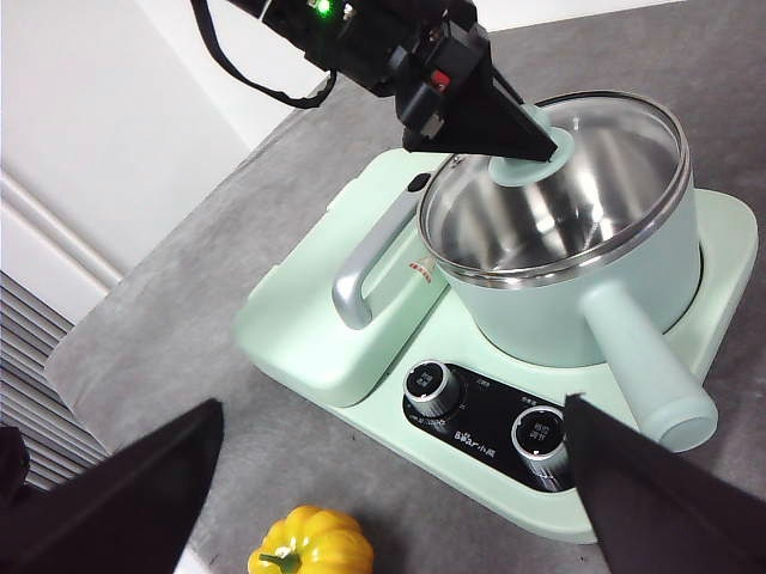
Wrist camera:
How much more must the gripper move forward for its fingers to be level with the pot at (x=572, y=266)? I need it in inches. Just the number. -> 5.9
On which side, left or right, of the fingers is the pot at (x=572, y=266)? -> right
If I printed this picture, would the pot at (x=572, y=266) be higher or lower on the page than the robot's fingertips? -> higher
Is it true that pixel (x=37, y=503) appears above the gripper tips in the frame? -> no
